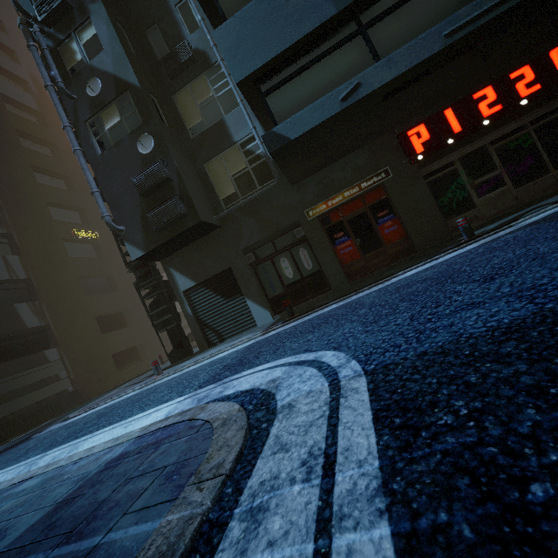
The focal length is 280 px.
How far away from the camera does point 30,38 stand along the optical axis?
9.60 meters

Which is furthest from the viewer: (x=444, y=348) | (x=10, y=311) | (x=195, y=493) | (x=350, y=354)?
(x=10, y=311)

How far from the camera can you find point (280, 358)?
3.78 meters

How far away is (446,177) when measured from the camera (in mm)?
9008

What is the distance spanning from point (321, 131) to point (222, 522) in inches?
299

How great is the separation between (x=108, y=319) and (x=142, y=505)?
23.1 metres

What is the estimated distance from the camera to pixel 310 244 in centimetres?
977

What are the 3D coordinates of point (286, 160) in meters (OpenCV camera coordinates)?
(0.20, -3.26, 7.69)

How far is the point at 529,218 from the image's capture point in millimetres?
6137

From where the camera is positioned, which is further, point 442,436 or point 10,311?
point 10,311

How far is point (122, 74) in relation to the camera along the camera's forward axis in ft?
31.1

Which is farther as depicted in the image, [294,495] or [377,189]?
[377,189]

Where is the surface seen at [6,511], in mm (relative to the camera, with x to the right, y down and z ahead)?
(-2661, 2269, 2725)

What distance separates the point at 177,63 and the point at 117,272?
1789cm

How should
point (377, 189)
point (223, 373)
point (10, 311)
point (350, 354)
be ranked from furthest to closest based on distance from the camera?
point (10, 311) > point (377, 189) > point (223, 373) > point (350, 354)

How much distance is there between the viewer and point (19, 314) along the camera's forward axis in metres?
15.5

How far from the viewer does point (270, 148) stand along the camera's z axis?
6.89 m

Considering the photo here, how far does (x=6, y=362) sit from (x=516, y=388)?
65.2ft

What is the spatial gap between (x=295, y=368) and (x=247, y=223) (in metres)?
7.99

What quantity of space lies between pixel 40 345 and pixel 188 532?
20304mm

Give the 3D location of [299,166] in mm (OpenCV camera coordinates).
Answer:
(622, -3404, 8477)

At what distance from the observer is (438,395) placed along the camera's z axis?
4.53 ft

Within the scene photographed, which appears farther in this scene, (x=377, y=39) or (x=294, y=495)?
(x=377, y=39)
